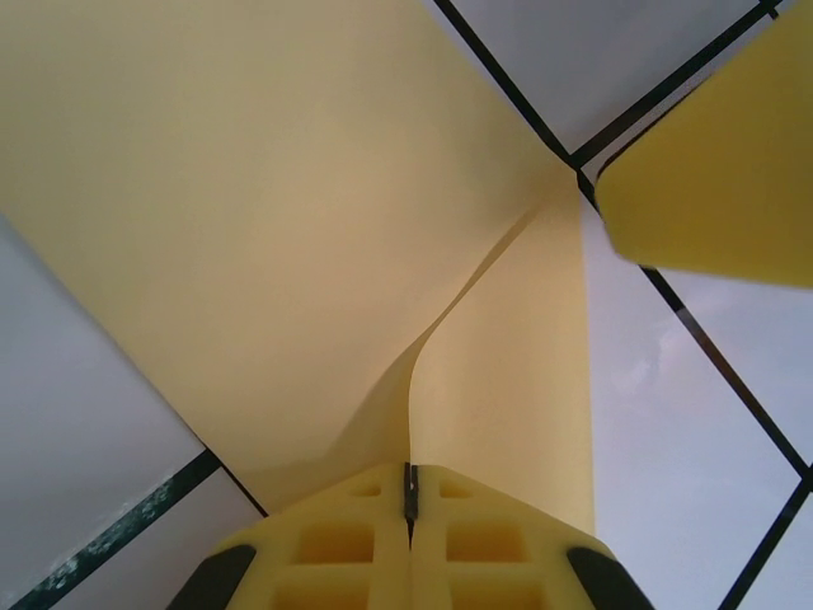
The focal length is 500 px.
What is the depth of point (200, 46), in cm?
10.1
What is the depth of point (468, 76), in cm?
11.8
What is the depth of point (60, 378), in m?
0.084
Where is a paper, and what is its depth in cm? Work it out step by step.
Location: (269, 184)
Edge pixels: (48, 264), (579, 264)
Size in pixels = 579 - 48 = 531 px
Physical size ≈ 10.7 cm
Distance from the camera = focal length · physical size / size in pixels = 500 · 10.7 / 531 = 10.1 cm
